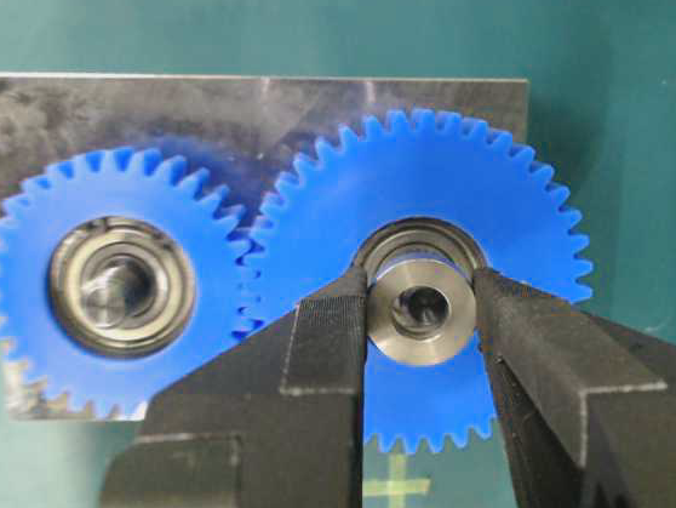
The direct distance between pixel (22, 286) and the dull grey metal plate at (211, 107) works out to 7.1 centimeters.
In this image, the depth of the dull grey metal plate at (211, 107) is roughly 22.2 centimeters.
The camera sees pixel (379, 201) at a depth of 18.9 centimeters.
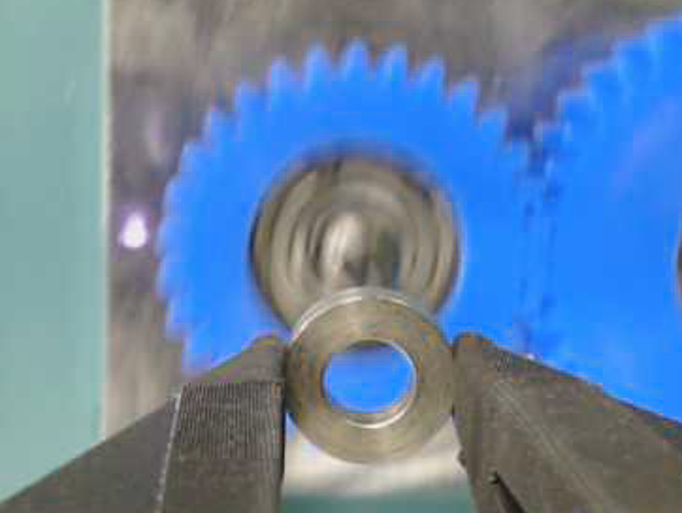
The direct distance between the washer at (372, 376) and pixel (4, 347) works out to 9.7 centimeters.
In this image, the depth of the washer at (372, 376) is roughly 20.8 centimeters.
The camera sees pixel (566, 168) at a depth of 20.7 centimeters.
